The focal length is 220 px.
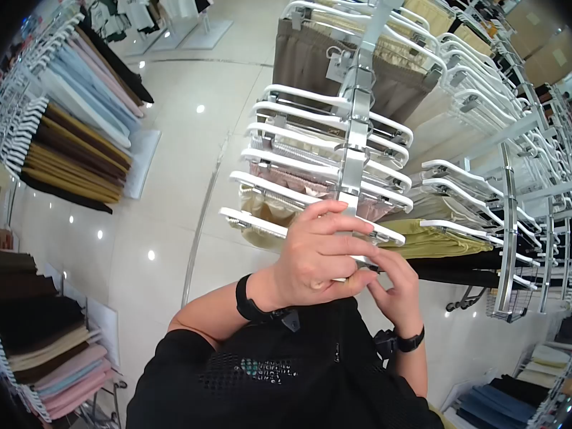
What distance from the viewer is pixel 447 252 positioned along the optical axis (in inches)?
21.04

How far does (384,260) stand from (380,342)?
156mm

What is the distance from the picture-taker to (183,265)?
1424 mm

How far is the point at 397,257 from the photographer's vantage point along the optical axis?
328 millimetres

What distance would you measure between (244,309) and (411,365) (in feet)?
1.12

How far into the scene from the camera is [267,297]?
26.8cm

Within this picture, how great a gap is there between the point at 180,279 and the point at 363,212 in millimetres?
1365

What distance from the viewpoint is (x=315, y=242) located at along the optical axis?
0.22 metres

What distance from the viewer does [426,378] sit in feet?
0.98

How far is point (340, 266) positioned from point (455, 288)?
2081 mm

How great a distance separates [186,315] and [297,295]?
0.23m

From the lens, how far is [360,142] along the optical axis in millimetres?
270

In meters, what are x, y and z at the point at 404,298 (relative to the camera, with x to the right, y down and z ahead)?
(0.190, 0.134, 0.298)

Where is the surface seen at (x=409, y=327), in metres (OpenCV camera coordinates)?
(0.213, 0.196, 0.302)

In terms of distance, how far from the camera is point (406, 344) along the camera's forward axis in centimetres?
30.6

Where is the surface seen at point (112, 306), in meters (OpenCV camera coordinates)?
(-1.383, 0.708, 1.212)

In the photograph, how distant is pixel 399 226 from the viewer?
510 millimetres
